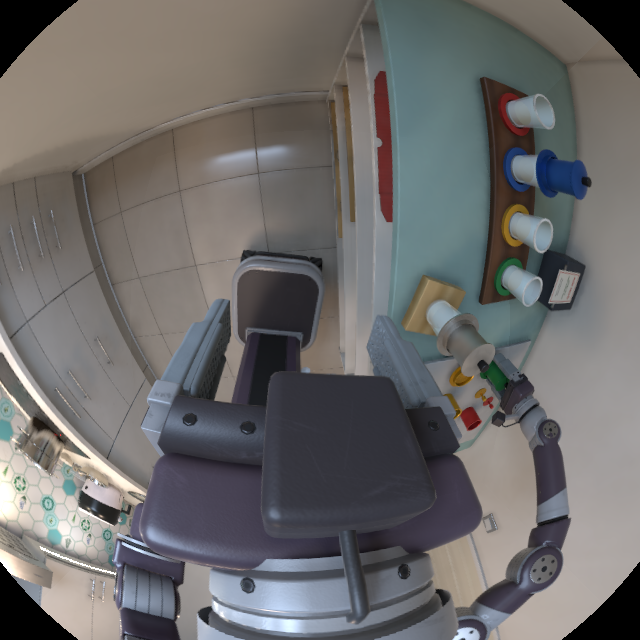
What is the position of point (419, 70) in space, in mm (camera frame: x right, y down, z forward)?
(145, -362, 193)

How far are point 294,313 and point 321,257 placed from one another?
33.3cm

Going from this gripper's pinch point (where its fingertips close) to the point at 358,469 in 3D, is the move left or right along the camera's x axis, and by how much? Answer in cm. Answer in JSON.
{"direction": "right", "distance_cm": 1.8}

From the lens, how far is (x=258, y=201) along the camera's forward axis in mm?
1005

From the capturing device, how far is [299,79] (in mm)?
554

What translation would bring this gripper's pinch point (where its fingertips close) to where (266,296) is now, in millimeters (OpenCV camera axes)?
(-215, -103, 843)

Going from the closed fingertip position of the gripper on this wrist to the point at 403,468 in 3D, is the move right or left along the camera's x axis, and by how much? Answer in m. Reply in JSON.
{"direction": "right", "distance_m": 0.027}

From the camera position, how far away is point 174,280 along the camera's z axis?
1.161 meters

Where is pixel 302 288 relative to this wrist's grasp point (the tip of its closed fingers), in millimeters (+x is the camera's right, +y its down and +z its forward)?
(-61, -134, 839)

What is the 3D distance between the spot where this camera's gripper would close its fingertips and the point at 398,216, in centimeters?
26.0

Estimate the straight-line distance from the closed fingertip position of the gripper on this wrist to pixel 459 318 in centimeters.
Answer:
25.9

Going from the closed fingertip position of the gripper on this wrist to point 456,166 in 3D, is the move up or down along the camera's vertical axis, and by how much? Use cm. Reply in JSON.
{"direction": "up", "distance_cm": 24.0}

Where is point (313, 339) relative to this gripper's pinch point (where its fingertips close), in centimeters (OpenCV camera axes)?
(-2.0, 8.9, 98.7)

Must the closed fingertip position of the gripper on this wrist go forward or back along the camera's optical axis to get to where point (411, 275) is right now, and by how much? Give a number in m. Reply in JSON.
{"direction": "forward", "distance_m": 0.217}

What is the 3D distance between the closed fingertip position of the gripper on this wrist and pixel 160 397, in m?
0.101

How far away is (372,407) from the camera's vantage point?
0.162 feet

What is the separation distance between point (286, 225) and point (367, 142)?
63.2 centimetres

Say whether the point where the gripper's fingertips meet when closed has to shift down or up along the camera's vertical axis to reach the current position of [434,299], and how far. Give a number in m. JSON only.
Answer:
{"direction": "up", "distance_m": 0.038}

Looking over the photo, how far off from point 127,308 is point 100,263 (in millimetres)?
348

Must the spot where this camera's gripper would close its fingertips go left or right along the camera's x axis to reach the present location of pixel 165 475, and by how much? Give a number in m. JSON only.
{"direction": "left", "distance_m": 0.027}
